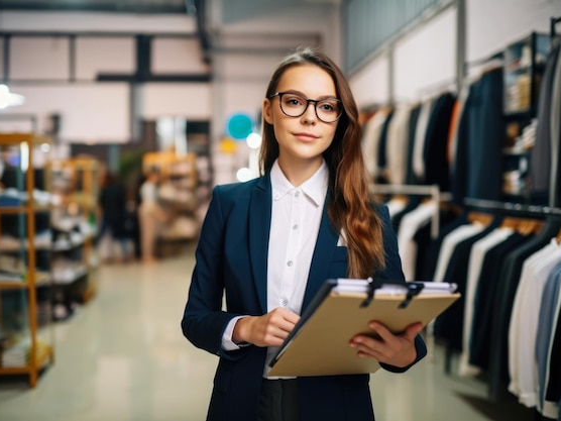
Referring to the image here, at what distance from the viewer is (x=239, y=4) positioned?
12076 mm

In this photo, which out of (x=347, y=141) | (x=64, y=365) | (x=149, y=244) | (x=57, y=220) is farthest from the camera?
(x=149, y=244)

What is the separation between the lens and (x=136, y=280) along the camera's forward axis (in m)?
9.28

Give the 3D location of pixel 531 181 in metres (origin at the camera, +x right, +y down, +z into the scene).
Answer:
(1.41, -0.17, 3.63)

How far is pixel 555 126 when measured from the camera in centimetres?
334

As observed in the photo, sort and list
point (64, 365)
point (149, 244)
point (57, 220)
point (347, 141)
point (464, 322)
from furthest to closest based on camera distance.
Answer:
point (149, 244), point (57, 220), point (64, 365), point (464, 322), point (347, 141)

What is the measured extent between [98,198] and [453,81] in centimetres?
812

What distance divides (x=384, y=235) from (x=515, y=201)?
137 inches

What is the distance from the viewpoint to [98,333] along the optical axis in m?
5.91

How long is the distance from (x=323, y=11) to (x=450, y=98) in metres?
7.85

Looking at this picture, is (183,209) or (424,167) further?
(183,209)

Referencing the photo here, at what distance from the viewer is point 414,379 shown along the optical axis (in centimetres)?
435

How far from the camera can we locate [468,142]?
4590mm

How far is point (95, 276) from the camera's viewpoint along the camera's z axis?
8194 mm

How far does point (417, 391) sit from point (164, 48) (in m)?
10.8

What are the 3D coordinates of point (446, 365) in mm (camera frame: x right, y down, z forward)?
(1155, 1081, 4474)

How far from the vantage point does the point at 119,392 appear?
423 cm

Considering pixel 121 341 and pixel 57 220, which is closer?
pixel 121 341

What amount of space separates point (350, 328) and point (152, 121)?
1270 cm

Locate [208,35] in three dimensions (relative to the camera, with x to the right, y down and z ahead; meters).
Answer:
(-1.42, -3.43, 12.56)

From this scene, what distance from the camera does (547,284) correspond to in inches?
116

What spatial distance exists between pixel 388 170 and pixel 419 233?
1.37 meters

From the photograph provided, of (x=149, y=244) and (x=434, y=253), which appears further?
(x=149, y=244)
